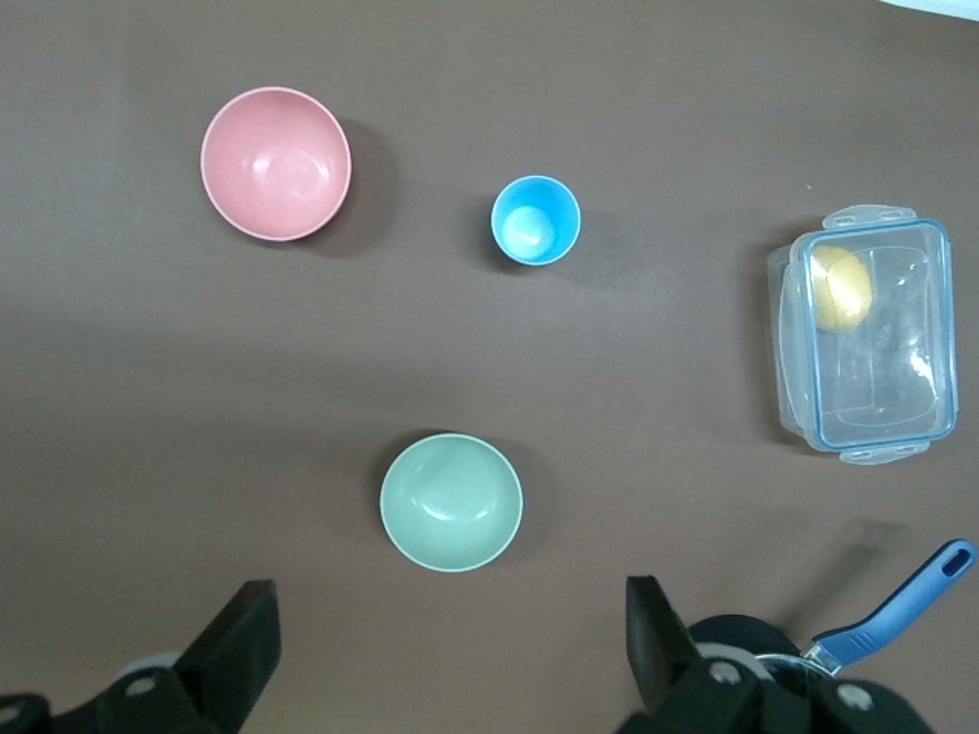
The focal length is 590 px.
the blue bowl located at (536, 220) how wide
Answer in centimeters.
Approximately 8.3 centimetres.
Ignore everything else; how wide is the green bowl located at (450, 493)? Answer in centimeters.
Approximately 13.9 centimetres.
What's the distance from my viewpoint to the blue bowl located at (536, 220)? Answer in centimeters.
Approximately 58.3 centimetres.
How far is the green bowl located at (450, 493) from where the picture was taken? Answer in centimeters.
Approximately 60.8 centimetres.
